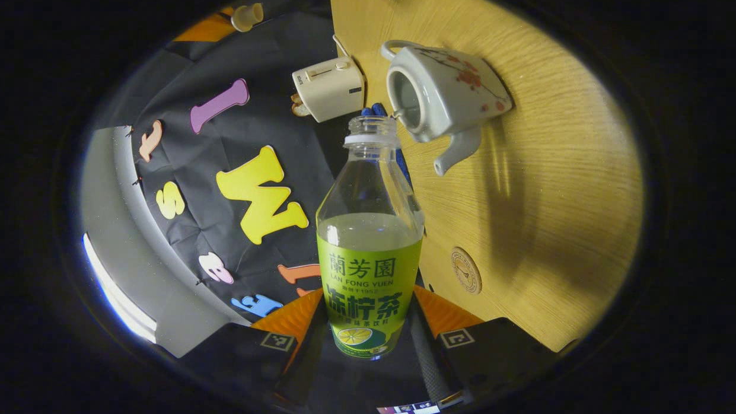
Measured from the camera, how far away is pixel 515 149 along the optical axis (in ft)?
0.349

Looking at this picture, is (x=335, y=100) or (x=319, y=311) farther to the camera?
(x=335, y=100)

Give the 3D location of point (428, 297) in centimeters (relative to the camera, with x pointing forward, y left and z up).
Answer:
(11.0, -4.1, -6.9)

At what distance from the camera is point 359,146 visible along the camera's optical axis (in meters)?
0.094

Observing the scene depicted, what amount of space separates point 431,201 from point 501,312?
25.3 centimetres

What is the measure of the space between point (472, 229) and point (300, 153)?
53.3 centimetres

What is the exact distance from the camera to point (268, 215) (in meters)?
0.607

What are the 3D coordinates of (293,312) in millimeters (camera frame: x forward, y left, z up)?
(91, 45, -72)

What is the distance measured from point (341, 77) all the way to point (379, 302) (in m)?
0.424

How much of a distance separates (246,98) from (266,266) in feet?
2.510

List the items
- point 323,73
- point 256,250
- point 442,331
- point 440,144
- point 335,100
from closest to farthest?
point 442,331
point 440,144
point 323,73
point 335,100
point 256,250

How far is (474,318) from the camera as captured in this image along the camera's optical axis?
75 mm

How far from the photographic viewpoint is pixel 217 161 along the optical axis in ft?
1.731

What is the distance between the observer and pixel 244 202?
0.591 metres

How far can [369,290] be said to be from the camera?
8.7 centimetres

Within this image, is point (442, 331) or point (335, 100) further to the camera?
point (335, 100)

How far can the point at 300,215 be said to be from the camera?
2.021 feet
